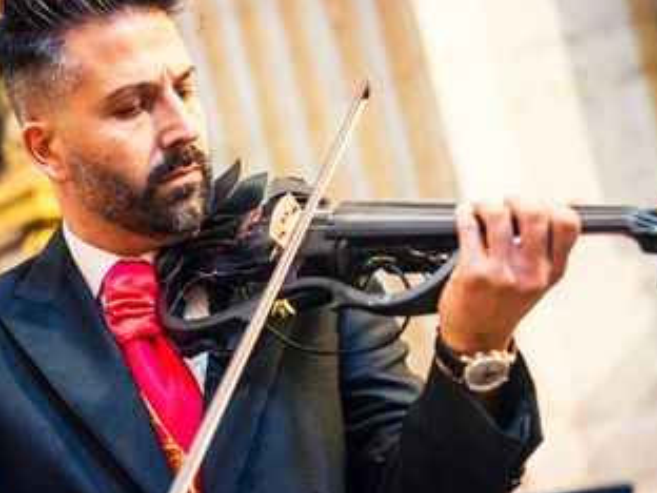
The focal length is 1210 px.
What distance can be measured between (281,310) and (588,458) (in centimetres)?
219

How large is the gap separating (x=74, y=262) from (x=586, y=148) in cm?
235

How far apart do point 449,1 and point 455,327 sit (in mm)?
2416

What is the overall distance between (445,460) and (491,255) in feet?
0.72

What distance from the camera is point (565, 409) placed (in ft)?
11.2

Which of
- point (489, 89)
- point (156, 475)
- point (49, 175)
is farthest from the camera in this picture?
point (489, 89)

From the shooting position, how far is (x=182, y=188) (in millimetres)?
1463

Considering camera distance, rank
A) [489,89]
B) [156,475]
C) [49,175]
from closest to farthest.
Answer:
[156,475] < [49,175] < [489,89]

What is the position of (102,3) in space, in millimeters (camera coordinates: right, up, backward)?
(-277, 297, -1488)

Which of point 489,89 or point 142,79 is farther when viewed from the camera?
point 489,89

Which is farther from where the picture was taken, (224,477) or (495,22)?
(495,22)

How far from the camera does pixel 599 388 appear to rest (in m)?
3.45

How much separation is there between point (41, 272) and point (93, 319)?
13 centimetres

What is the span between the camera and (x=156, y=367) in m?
1.45

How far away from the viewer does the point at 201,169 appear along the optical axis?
58.4 inches

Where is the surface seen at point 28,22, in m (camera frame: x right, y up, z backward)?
(-0.38, 0.28, -1.52)

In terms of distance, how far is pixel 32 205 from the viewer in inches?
157

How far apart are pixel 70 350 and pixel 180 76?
0.36 metres

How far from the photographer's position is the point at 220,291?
4.99 ft

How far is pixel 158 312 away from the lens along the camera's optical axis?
1.46 metres

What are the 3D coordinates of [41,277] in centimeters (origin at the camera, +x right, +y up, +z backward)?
(-37, -4, -153)

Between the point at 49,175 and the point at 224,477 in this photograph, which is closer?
the point at 224,477

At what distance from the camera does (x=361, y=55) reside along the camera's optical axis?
355 cm
